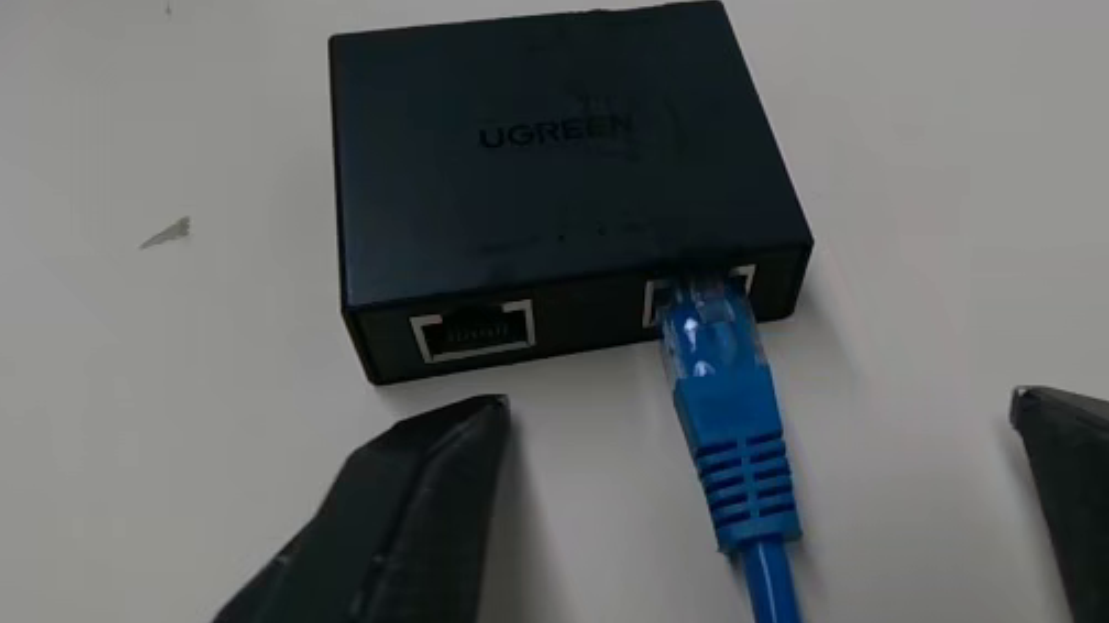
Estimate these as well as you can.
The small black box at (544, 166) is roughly 6 cm across.
